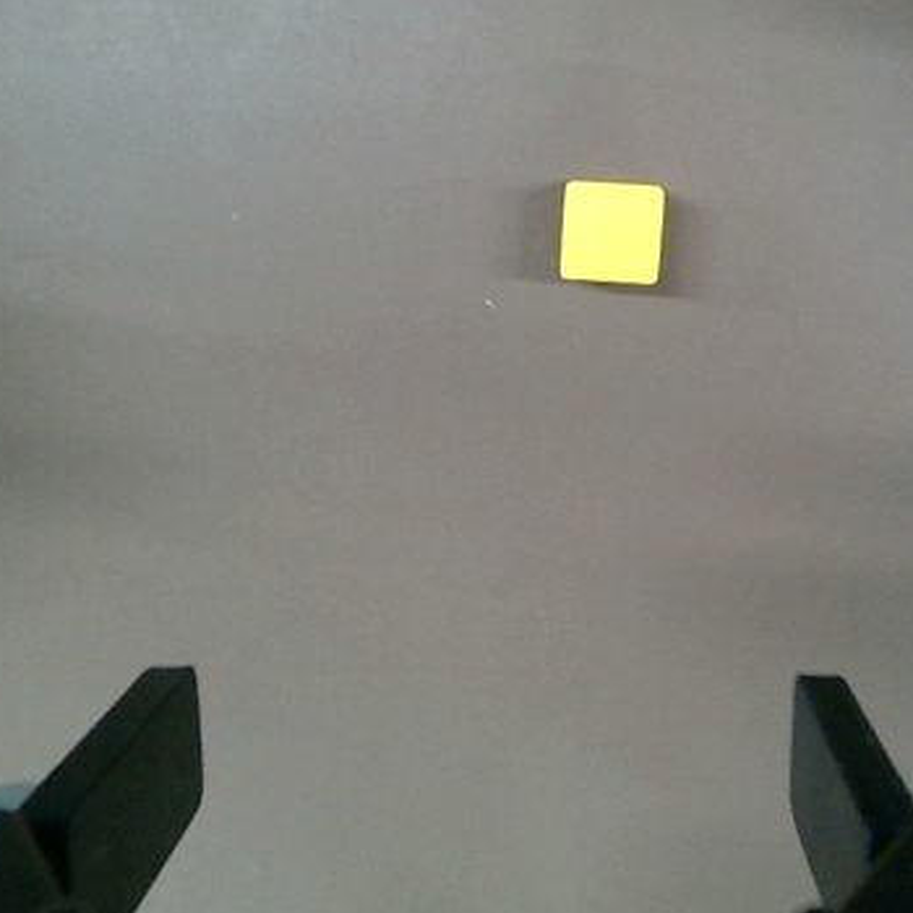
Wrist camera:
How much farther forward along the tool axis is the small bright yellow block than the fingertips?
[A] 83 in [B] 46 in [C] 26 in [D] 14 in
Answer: D
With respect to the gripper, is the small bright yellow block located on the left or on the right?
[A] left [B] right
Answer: B
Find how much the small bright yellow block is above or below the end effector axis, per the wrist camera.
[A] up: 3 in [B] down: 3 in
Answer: A
